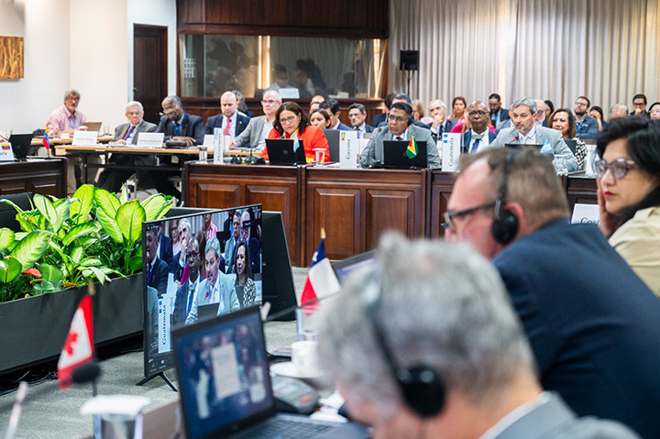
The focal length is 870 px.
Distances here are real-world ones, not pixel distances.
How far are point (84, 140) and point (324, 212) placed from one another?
13.6 ft

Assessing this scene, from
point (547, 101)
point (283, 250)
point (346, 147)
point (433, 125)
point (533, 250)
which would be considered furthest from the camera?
point (547, 101)

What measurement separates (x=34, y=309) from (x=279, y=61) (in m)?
10.8

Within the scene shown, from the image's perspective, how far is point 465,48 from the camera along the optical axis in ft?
47.2

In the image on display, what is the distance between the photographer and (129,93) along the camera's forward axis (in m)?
13.1

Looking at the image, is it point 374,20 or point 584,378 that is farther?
point 374,20

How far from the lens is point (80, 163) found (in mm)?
10773

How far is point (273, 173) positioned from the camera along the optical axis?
7188mm

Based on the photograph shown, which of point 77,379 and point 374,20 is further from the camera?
point 374,20

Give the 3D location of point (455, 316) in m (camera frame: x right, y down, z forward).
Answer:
(0.12, 0.09, 0.81)

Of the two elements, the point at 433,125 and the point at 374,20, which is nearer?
the point at 433,125

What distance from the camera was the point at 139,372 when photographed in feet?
14.0

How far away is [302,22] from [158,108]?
107 inches

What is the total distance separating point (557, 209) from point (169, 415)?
0.88 meters

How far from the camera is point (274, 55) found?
46.2 feet

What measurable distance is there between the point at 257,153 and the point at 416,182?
2.18 m

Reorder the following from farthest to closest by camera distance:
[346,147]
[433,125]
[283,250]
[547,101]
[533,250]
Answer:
1. [547,101]
2. [433,125]
3. [346,147]
4. [283,250]
5. [533,250]

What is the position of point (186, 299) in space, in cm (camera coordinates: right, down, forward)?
(-63, 35, 382)

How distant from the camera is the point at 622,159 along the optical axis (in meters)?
2.57

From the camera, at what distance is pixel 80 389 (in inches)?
159

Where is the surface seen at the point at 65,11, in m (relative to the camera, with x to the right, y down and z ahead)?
(-3.95, -3.11, 13.00)

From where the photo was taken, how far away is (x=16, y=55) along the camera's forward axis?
471 inches

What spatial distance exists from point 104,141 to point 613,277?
10.1 meters
